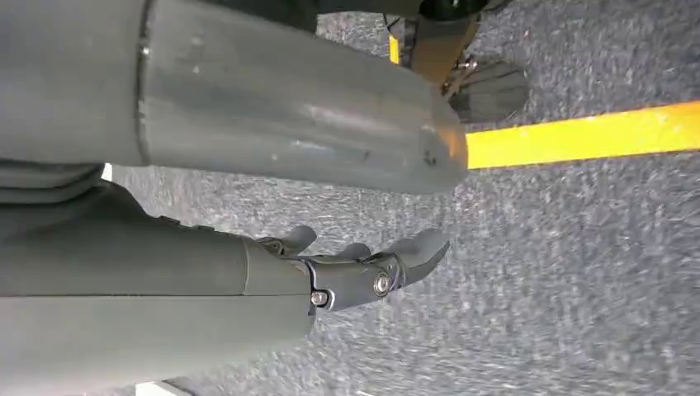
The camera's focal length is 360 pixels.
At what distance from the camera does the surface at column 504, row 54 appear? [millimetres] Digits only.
568
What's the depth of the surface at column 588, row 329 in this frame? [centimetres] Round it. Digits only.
51
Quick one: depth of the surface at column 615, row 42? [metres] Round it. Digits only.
0.49
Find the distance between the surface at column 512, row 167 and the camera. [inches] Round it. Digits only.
22
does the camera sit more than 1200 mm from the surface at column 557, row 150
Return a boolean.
false
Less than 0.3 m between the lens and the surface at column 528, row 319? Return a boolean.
false
